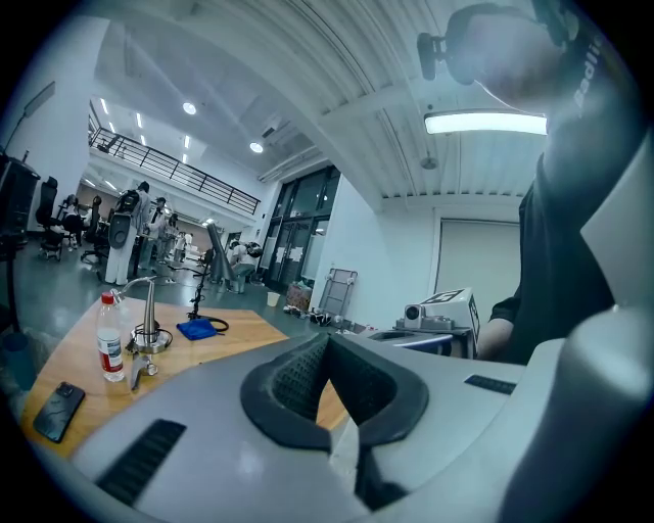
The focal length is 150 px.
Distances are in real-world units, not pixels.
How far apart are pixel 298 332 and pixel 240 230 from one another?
17.739ft

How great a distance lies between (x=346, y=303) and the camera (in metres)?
2.876

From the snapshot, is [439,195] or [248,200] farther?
[248,200]

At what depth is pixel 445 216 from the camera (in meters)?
2.254

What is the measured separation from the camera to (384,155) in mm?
1872

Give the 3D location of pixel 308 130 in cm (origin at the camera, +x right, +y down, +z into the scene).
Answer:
(-22.4, -151.6, 147.2)

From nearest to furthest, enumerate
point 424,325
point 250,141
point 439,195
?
1. point 424,325
2. point 439,195
3. point 250,141

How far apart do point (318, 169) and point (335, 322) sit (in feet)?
15.421

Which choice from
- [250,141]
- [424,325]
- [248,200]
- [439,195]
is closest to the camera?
[424,325]

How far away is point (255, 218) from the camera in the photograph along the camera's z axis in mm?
5633

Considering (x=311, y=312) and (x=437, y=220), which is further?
(x=311, y=312)

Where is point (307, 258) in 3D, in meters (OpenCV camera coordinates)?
(-0.567, -0.038, 4.263)

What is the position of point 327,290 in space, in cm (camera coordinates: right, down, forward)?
(0.2, 63.7, 318.7)

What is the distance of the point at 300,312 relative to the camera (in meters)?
2.990

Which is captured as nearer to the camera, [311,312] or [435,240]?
[435,240]

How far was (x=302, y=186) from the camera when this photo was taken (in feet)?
16.979

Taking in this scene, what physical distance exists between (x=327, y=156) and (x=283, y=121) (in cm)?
284.8

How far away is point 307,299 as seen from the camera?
341.9cm

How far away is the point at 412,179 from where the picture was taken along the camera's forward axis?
215.1cm

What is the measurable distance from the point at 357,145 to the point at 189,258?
5.758m

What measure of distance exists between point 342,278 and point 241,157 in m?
5.483

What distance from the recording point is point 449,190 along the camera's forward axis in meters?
2.069

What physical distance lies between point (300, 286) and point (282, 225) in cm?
265.5
